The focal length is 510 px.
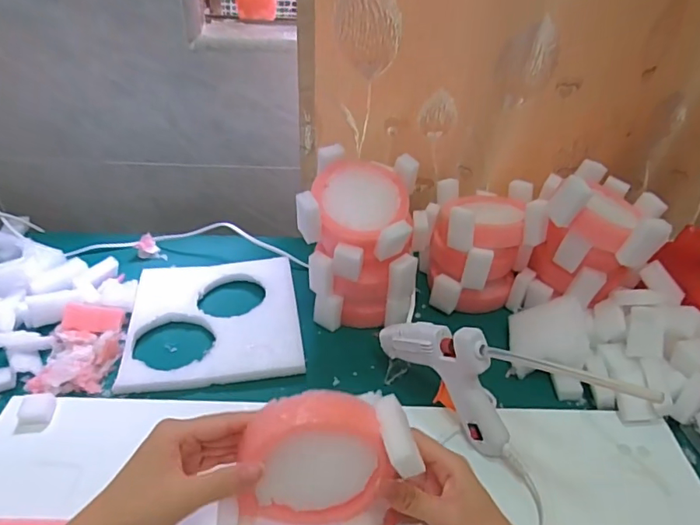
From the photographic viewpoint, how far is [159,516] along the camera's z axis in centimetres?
29.6

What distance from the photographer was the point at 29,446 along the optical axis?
0.427 m

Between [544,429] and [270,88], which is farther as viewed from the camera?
[270,88]

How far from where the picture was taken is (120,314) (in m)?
0.549

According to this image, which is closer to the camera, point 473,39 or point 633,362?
point 633,362

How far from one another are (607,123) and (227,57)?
493 mm

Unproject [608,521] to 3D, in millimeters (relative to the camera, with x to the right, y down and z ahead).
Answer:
(199, 199, 395)

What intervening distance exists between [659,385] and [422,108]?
1.338 feet

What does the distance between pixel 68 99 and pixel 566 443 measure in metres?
0.777

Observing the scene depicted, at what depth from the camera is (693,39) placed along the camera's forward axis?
24.10 inches

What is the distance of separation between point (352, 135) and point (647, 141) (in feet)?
1.336

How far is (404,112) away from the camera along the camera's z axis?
2.130 feet

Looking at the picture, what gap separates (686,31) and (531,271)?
0.337 metres

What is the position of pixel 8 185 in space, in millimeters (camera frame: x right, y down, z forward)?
(-526, -119, 793)

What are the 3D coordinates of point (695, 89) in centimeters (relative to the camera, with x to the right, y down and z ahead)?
(43.8, -21.9, 65.2)

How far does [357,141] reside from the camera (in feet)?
2.218

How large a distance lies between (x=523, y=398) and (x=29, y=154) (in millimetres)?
764

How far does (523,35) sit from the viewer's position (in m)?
0.554

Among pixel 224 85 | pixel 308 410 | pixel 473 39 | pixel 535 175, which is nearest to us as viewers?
pixel 308 410

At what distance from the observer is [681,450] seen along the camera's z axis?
44.8 centimetres

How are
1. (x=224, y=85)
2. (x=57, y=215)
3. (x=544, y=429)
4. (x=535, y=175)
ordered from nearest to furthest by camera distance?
(x=544, y=429)
(x=535, y=175)
(x=224, y=85)
(x=57, y=215)

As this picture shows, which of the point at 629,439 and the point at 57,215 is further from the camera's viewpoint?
the point at 57,215

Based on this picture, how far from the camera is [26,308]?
537mm
